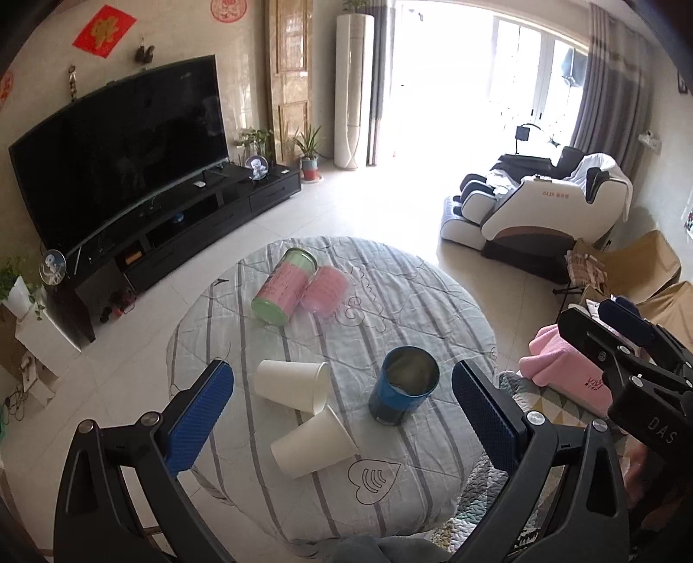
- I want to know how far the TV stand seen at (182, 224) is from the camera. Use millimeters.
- 1522 millimeters from the camera.
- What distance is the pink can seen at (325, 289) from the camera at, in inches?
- Roughly 17 inches from the viewpoint.
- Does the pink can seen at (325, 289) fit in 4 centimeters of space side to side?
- No.
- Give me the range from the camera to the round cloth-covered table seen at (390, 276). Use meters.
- The camera is 0.53 meters from the round cloth-covered table seen at (390, 276).
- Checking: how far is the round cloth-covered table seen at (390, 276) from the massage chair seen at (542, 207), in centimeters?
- Around 143 centimeters.
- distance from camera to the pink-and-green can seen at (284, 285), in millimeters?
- Roughly 427 millimeters.
